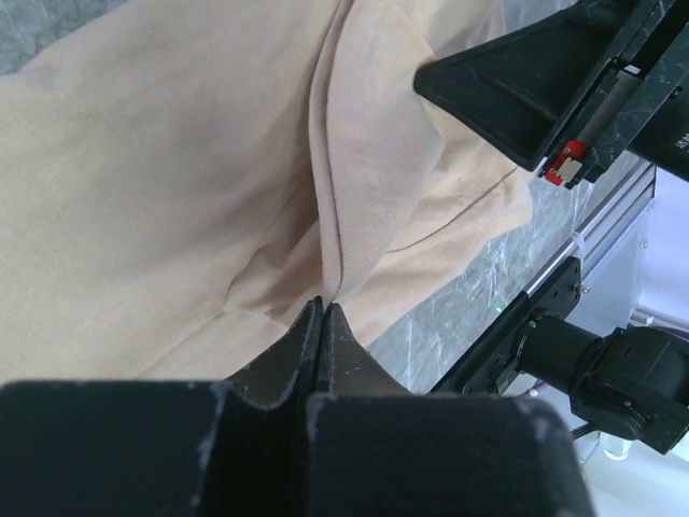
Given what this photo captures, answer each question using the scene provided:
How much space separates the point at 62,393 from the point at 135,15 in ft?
0.546

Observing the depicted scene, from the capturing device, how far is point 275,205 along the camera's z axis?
212 millimetres

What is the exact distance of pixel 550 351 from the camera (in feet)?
1.264

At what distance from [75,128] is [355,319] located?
0.565 feet

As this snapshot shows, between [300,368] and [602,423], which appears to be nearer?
[300,368]

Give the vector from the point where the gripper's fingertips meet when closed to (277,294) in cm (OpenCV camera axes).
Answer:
(-2.7, -0.1, 6.4)

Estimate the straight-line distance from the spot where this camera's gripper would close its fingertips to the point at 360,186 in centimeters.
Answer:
7.2

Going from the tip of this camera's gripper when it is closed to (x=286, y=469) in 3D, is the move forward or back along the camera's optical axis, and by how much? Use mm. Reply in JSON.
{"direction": "back", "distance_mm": 91}

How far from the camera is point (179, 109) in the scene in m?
0.173

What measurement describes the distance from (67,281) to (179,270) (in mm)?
44

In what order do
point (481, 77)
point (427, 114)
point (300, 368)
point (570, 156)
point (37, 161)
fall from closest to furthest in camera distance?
point (300, 368)
point (37, 161)
point (570, 156)
point (481, 77)
point (427, 114)

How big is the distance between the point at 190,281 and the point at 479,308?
0.258 metres

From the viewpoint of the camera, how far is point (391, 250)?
0.841 feet

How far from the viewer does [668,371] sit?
321 millimetres

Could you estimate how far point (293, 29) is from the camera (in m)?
0.191

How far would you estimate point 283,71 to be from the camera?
195mm

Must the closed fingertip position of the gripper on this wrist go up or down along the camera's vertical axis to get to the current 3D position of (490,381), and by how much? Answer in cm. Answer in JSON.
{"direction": "down", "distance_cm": 9.9}

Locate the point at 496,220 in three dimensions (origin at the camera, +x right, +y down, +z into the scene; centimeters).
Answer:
(10.8, -2.9, 29.5)

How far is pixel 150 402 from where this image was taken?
0.033 m

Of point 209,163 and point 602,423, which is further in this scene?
point 602,423

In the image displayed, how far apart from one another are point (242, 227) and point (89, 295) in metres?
0.072

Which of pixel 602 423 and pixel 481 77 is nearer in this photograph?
pixel 481 77

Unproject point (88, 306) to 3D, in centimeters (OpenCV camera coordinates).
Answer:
(-10.7, 1.9, 17.5)

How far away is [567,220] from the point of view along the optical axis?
16.58 inches

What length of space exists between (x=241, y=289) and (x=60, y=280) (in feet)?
0.251

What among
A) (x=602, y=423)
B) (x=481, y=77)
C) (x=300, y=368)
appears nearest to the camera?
(x=300, y=368)

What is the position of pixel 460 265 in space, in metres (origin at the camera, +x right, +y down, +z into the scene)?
(0.081, 0.003, 0.292)
